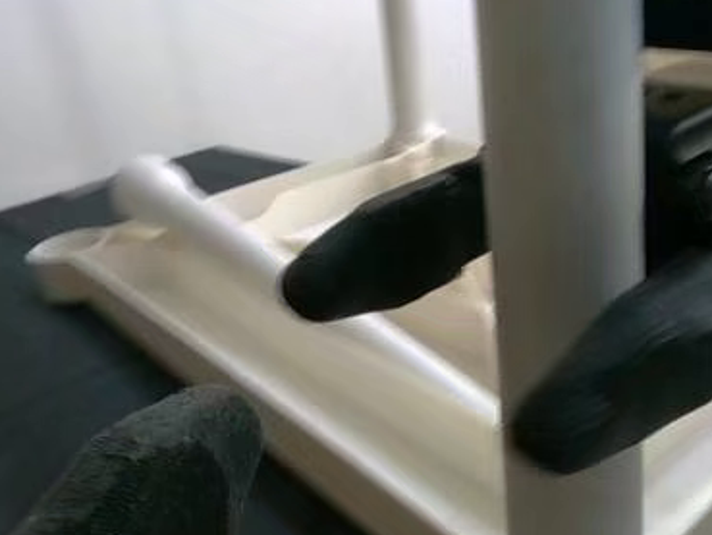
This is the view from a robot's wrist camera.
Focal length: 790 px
Tell me if the spot at [161, 124] is nearer to the camera than 0.48 m. Reply YES or NO. -> NO.
Find the depth of the spot at [550, 522]. No need to be exact. -> Approx. 0.19 m.
Find the distance between the spot at [83, 53] and the spot at [550, 522]. No need to be exact. -> Approx. 0.72 m.
How much distance lies between the spot at [161, 124] and the spot at [701, 170], point to point? No need to be exact. -> Approx. 0.75 m.
